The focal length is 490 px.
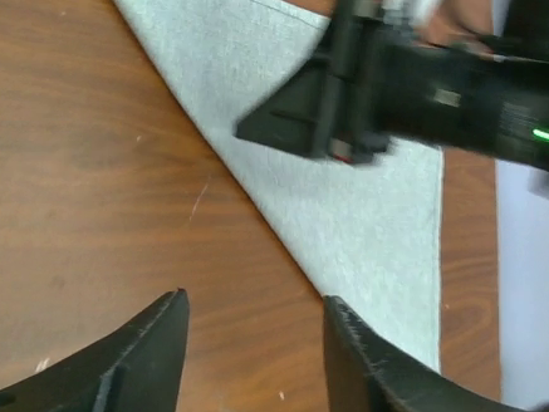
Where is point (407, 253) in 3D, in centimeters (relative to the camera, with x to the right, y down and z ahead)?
(15.6, 5.5, 57.0)

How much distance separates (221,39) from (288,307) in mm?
241

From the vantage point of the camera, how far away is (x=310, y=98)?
0.317 m

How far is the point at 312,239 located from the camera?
0.469 m

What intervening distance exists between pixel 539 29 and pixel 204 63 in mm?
250

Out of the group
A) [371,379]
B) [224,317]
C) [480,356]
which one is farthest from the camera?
[480,356]

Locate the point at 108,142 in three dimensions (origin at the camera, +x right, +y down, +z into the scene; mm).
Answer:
(-116, -44, 347)

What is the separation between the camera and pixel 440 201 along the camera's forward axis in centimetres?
62.2

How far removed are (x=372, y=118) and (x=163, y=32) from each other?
0.181 m

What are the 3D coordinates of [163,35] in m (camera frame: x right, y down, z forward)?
(-0.084, -0.129, 0.375)

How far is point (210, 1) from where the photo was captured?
0.407 meters

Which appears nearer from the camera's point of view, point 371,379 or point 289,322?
point 371,379

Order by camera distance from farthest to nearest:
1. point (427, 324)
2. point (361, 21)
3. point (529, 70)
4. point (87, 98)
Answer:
point (427, 324) > point (87, 98) > point (361, 21) > point (529, 70)

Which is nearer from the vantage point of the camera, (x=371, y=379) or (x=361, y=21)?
(x=371, y=379)

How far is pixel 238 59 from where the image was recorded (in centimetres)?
42.4

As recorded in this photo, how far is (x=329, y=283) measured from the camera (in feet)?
1.580

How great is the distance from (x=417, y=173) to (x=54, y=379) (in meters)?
0.556

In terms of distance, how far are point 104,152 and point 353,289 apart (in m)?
0.286

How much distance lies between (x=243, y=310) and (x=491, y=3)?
0.637 metres

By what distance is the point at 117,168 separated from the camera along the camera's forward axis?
13.76 inches

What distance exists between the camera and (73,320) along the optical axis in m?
0.323

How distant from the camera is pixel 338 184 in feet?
1.631

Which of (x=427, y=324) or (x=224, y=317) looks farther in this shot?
(x=427, y=324)
